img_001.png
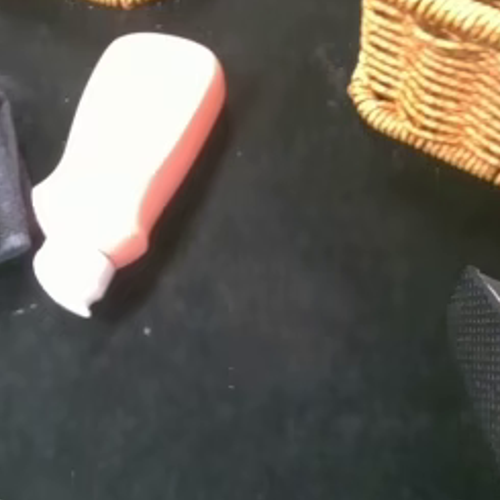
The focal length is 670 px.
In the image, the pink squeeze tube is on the left.
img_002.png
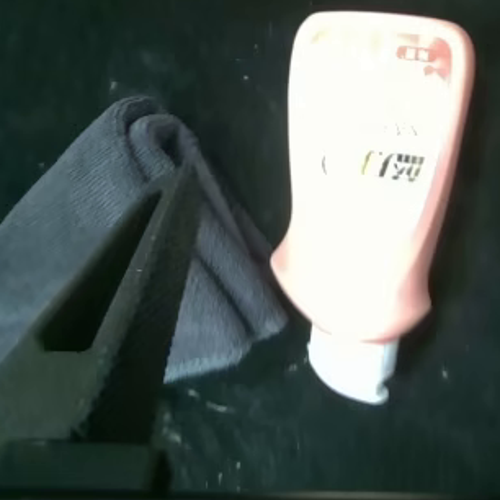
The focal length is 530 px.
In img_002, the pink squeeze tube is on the right.
